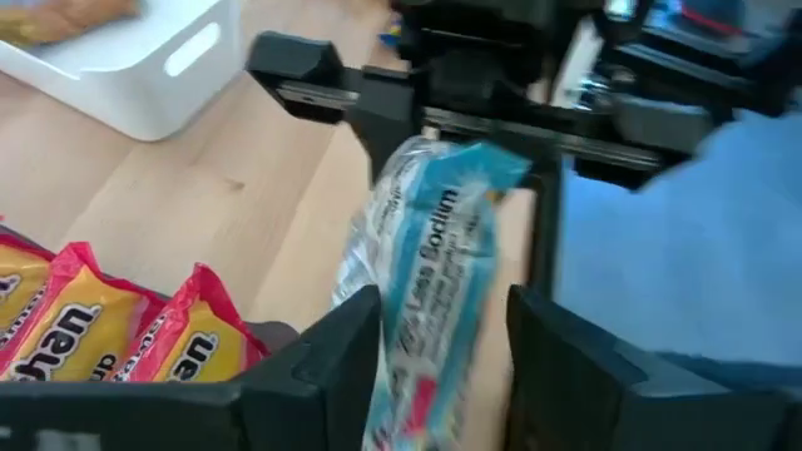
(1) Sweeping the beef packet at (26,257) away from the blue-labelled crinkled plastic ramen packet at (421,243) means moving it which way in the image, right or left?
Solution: left
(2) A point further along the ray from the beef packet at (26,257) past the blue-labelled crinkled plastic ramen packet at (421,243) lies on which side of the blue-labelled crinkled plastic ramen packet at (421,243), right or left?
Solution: right
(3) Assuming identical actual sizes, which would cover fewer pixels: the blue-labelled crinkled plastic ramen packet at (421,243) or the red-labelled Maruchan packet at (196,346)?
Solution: the red-labelled Maruchan packet
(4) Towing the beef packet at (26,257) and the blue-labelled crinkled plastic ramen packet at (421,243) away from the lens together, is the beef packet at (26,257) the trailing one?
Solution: no
